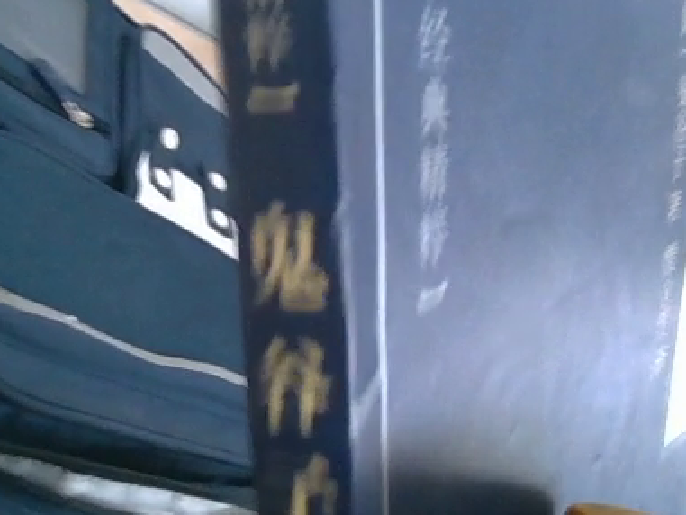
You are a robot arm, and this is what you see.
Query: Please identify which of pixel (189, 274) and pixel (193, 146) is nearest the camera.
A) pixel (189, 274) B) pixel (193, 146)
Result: A)
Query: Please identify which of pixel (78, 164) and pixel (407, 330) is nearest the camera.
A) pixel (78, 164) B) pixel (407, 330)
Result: B)
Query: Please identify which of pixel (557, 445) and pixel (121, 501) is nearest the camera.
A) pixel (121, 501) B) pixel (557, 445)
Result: B)
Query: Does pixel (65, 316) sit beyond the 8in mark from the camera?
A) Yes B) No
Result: A)
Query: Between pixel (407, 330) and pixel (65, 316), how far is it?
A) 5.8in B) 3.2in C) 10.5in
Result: C)
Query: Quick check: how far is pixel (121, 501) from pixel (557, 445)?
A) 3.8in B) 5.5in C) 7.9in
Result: C)
